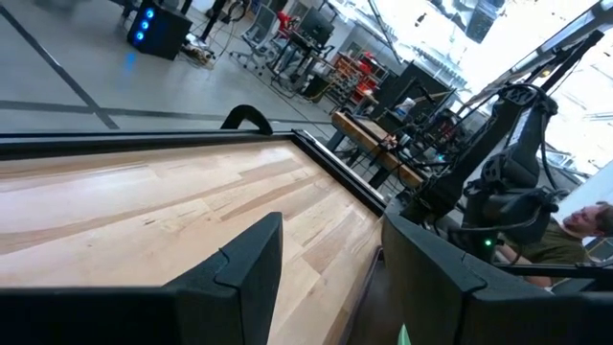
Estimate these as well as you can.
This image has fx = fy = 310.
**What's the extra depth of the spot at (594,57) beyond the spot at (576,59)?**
About 2.35 m

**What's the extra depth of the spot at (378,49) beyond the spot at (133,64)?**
About 2.07 m

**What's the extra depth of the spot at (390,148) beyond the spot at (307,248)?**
About 1.37 m

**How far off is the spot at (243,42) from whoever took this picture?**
About 5.35 m

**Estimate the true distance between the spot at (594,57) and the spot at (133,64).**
About 5.33 m

